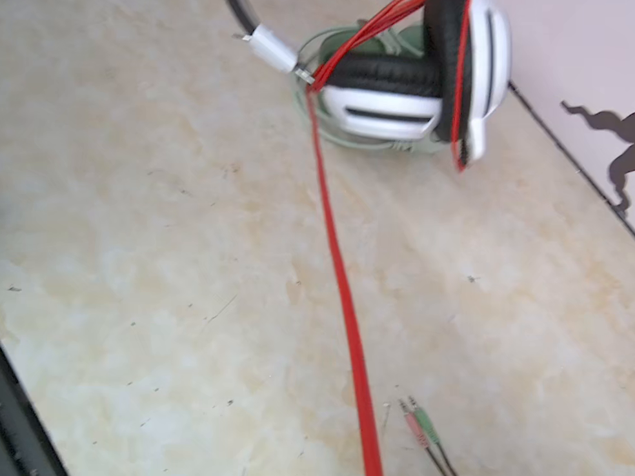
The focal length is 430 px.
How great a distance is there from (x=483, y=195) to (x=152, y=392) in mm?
437

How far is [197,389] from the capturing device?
0.388 m

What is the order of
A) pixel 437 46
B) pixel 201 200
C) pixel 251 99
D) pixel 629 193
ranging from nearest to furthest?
pixel 437 46 → pixel 201 200 → pixel 251 99 → pixel 629 193

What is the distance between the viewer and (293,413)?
1.285 ft

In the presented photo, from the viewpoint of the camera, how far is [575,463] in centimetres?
41.5

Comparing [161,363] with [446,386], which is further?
[446,386]

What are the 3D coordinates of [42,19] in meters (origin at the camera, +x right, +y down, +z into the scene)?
(-0.290, -0.220, 0.536)

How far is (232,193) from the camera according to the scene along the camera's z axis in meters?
0.484

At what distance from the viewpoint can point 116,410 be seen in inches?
14.57

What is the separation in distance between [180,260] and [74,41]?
0.892 ft

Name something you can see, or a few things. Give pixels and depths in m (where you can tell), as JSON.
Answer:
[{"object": "cups", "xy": [489, 56], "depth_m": 0.298}, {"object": "red cord", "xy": [348, 317]}]

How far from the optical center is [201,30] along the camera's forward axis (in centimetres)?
58.1

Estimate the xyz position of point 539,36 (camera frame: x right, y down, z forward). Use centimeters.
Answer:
(34.8, -29.3, 65.1)

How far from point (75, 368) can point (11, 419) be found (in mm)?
50

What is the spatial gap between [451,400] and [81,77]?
19.73 inches

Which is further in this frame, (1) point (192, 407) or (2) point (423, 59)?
(1) point (192, 407)

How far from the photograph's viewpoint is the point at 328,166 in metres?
0.528

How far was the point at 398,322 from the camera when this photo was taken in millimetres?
452
